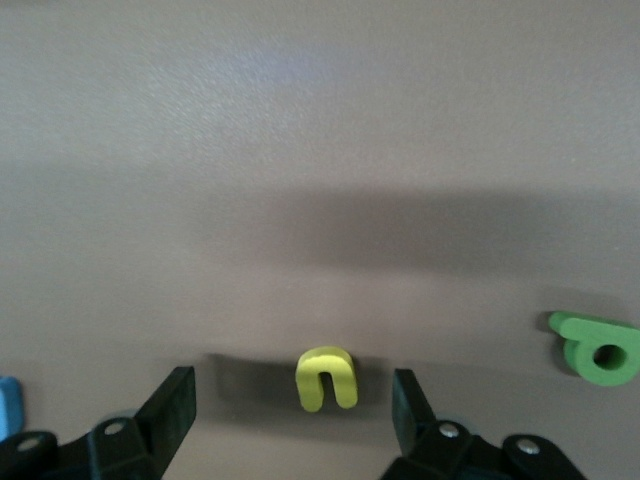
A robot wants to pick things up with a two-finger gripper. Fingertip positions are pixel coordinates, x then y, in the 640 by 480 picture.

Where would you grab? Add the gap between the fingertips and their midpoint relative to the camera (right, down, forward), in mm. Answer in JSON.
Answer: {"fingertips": [[274, 376], [381, 372]], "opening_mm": 44, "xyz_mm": [2, 54, 158]}

